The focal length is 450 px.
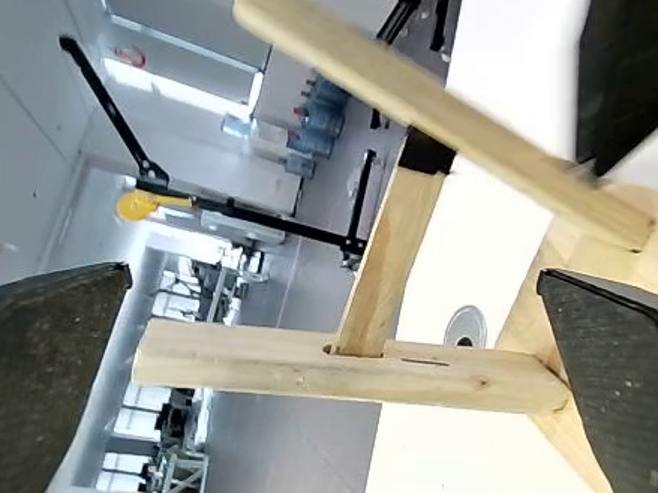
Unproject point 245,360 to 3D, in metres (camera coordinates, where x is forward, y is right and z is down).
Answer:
(0.201, -0.037, 0.050)

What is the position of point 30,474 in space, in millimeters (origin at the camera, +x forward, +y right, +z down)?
(74, -47, 36)

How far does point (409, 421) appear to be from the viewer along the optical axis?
40.4 cm

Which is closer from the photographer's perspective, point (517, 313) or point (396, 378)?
point (396, 378)

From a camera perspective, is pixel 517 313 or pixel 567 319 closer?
pixel 567 319

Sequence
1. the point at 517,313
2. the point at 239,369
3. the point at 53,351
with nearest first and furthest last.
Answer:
the point at 53,351, the point at 239,369, the point at 517,313

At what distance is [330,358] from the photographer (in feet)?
0.693

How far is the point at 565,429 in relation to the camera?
228 millimetres

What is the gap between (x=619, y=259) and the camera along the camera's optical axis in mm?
209

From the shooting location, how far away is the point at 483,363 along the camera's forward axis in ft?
0.746

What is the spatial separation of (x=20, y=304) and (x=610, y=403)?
0.310ft

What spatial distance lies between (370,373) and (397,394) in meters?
0.017

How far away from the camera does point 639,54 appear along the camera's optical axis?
0.330ft

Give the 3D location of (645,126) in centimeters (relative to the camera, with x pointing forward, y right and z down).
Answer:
(10.8, 7.7, -2.9)

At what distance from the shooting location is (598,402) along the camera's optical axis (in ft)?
0.257

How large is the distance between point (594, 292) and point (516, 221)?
0.274 metres

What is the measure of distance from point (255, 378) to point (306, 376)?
2.2 centimetres

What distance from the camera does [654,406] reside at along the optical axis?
66 millimetres

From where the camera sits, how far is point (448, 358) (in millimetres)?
228

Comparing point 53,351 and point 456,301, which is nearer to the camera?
point 53,351

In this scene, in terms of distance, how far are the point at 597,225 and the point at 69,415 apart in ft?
0.674

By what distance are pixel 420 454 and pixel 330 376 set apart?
21.8 centimetres

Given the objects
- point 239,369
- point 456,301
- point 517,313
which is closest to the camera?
point 239,369
